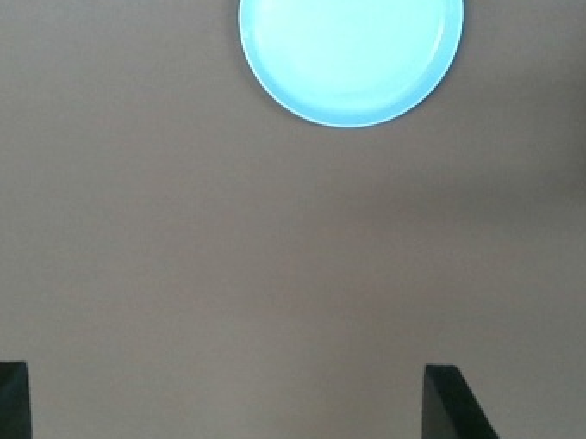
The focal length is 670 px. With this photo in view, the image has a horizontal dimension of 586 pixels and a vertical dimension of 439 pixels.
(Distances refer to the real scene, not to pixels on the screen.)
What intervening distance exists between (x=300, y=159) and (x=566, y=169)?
234mm

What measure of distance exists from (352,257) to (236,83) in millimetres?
192

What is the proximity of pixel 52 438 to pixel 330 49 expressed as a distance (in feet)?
1.585

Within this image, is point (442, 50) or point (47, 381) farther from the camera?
point (47, 381)

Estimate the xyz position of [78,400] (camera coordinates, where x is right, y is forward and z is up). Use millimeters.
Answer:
(-217, 685, -181)

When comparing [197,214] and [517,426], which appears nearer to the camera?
[197,214]

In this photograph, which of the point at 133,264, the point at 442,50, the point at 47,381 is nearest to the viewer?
the point at 442,50

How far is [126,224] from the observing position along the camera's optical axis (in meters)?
0.627

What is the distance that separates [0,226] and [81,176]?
0.097m

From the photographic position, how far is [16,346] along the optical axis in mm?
670

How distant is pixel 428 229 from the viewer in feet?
2.026

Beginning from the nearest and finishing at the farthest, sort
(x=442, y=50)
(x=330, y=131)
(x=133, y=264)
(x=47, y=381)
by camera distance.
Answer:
(x=442, y=50) → (x=330, y=131) → (x=133, y=264) → (x=47, y=381)

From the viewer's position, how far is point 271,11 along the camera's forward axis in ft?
1.820

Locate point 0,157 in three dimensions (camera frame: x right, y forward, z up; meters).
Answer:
(-0.274, 0.612, 0.058)

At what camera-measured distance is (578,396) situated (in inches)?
26.08

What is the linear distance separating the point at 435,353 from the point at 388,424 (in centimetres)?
8.7

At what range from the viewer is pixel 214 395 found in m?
0.677

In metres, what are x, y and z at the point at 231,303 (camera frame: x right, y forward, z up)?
(-0.059, 0.647, -0.079)

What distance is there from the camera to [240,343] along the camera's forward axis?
65.9 cm

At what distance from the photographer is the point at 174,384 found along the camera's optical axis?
676 mm

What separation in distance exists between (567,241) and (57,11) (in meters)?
0.502

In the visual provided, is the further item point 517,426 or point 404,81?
point 517,426

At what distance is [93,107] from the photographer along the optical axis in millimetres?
594
